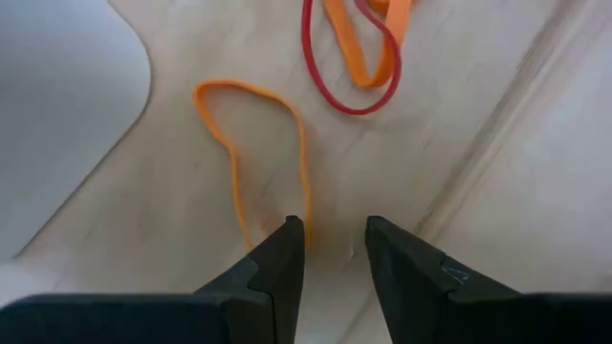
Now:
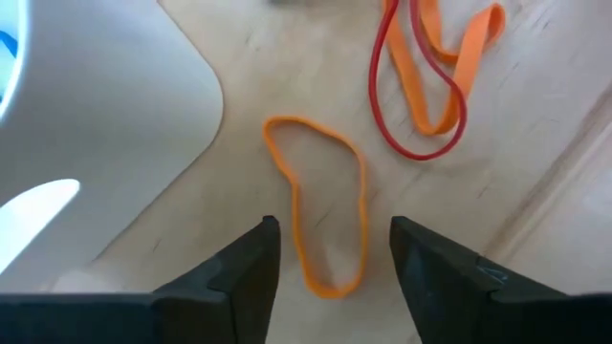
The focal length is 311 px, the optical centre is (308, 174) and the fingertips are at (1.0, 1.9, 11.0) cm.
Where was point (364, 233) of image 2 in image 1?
[308, 200]
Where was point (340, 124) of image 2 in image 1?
[277, 85]
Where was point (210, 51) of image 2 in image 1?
[137, 17]
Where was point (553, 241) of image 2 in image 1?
[495, 189]
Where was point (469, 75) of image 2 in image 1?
[401, 21]
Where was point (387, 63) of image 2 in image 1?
[321, 16]
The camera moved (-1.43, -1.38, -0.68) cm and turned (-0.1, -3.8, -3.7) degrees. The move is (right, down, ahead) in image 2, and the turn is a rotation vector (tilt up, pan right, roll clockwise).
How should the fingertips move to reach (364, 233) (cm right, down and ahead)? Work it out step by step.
Match in image 1: (308, 200)
Lens distortion: small
Corrected for the turn = (308, 200) rotated by (0.1, 3.8, 3.7) degrees = (327, 200)
Shift in x = 327 - 364 = -37 px
Pixels from centre = 327 - 308 = 19 px
Depth = (focal length * move right - pixels from centre * move ahead) / shift = (311 * (-1.43) - 19 * (-0.68)) / (-37) = (-444.73 - (-12.92)) / (-37) = -431.81 / (-37) = 11.7 cm
Right of the camera = (x - centre x) * depth / focal length = (364 - 308) * 11.7 / 311 = 2.1 cm
Down from the camera = (y - centre y) * depth / focal length = (233 - 174) * 11.7 / 311 = 2.2 cm
From the fingertips = (right, down, depth) - fingertips = (2.1, 2.2, 11.7) - (1.0, 1.9, 11.0) = (1.1, 0.3, 0.7) cm
Is that point where the fingertips would close? maybe
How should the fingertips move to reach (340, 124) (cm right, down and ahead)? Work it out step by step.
Match in image 1: (277, 85)
Lens distortion: small
Corrected for the turn = (277, 85) rotated by (0.1, 3.8, 3.7) degrees = (303, 84)
Shift in y = 84 - 124 = -40 px
Pixels from centre = 84 - 174 = -90 px
Depth = (focal length * move down - pixels from centre * move ahead) / shift = (311 * (-1.38) - (-90) * (-0.68)) / (-40) = (-429.18 - 61.2) / (-40) = -490.38 / (-40) = 12.3 cm
Right of the camera = (x - centre x) * depth / focal length = (340 - 308) * 12.3 / 311 = 1.3 cm
Down from the camera = (y - centre y) * depth / focal length = (124 - 174) * 12.3 / 311 = -2.0 cm
From the fingertips = (right, down, depth) - fingertips = (1.3, -2.0, 12.3) - (1.0, 1.9, 11.0) = (0.3, -3.9, 1.3) cm
Is that point where the fingertips would close? no
